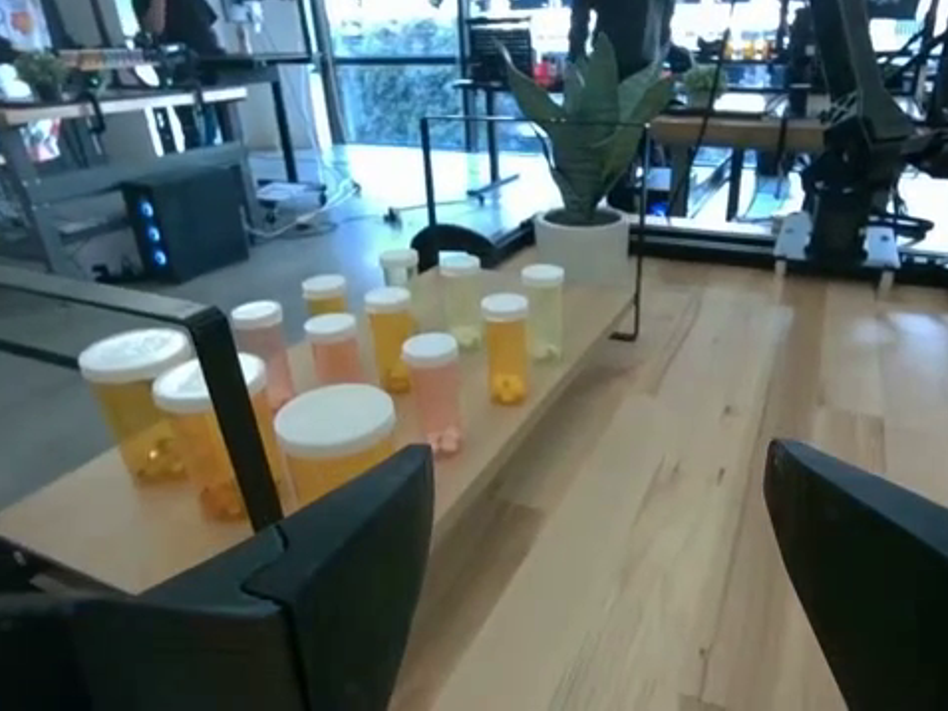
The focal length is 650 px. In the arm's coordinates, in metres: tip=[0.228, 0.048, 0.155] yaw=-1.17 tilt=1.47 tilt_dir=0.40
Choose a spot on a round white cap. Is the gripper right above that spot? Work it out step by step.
Round white cap: pixel (179, 390)
Going straight down, the gripper lands: below the picture
Offset right in the picture ≈ -0.161 m
Offset up in the picture ≈ 0.143 m
Picture right, in the arm's axes = (cos(yaw), sin(yaw)) = (cos(-1.17), sin(-1.17)) = (0.390, -0.921)
Picture up, in the arm's axes = (-sin(yaw), cos(yaw)) = (0.921, 0.390)
Move = offset right · picture right + offset up · picture up = -0.161 · (0.390, -0.921) + 0.143 · (0.921, 0.390) = (0.069, 0.204) m
Target = tip + move = (0.228, 0.048) + (0.069, 0.204) = (0.297, 0.252) m
Distance to move = √(0.069² + 0.204²) = 0.215 m
Lined up (within 0.02 m)? 0.215 ≥ 0.02, so no
